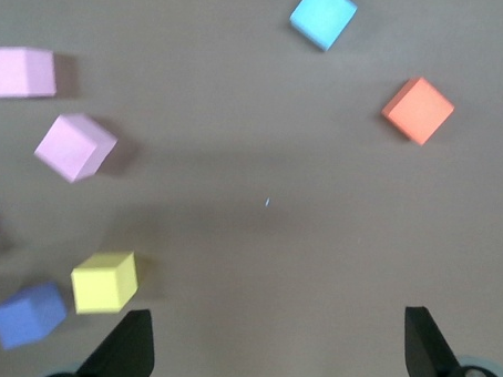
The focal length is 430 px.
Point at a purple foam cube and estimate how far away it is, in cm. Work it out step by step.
Pixel: (10, 73)
Edge pixels: (14, 48), (16, 97)
Apparent size = √((16 - 14)² + (97 - 48)²) = 49 px
Physical size ≈ 6.1 cm
Distance from the camera = focal length × physical size / apparent size = 430 × 6.1 / 49 = 53.5 cm
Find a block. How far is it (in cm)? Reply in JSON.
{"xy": [322, 13], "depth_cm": 52.7}
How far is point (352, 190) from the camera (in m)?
0.622
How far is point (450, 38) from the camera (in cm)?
58.5
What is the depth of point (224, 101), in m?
0.603
